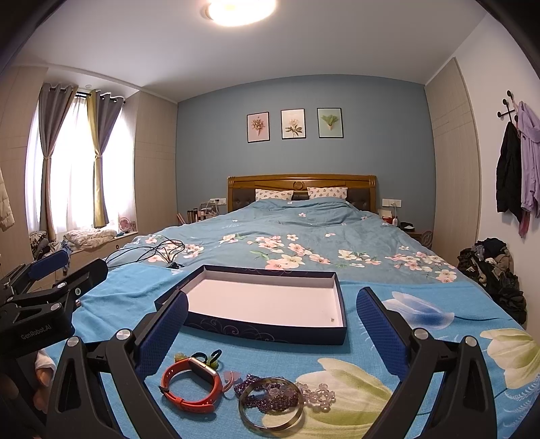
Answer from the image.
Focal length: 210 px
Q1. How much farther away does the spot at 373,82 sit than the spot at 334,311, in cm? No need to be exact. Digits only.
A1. 153

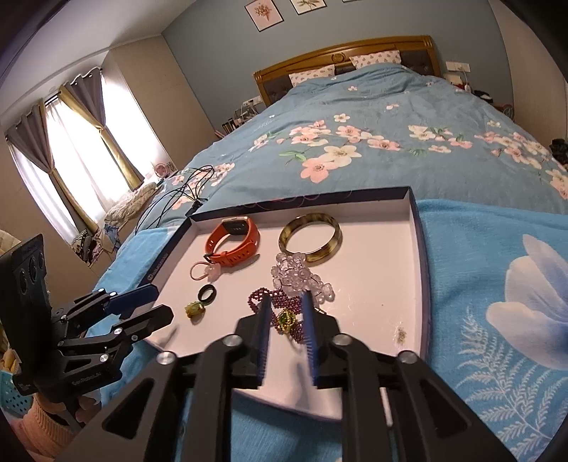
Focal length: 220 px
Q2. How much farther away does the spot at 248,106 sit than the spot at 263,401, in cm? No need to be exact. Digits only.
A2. 200

